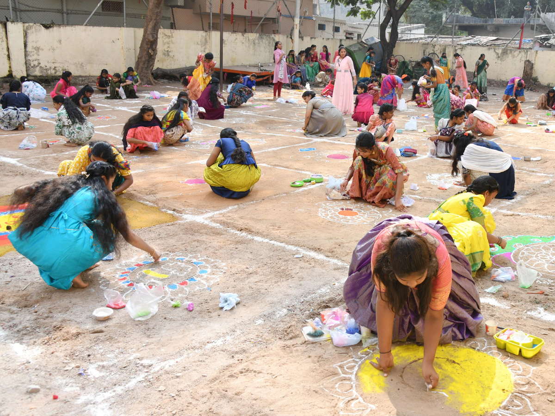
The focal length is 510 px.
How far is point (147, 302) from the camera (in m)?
3.586
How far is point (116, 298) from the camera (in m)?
3.691
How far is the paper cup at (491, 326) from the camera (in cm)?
320.9
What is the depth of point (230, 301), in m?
3.719
